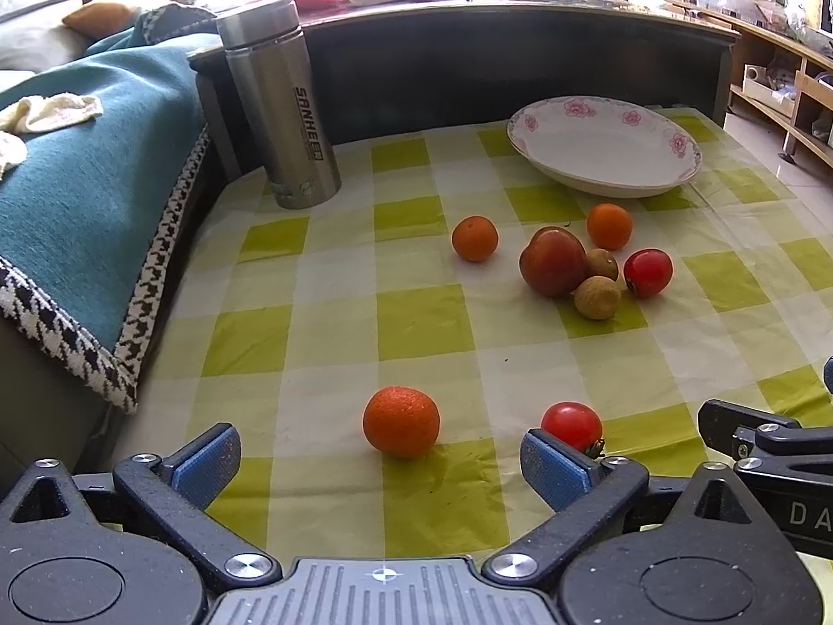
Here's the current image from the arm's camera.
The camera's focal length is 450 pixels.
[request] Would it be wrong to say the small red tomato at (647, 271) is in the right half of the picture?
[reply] No
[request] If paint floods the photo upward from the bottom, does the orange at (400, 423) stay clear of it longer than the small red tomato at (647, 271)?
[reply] No
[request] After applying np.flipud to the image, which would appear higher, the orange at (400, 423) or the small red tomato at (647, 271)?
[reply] The orange
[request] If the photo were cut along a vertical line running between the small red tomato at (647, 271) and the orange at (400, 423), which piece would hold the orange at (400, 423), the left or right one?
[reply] Left
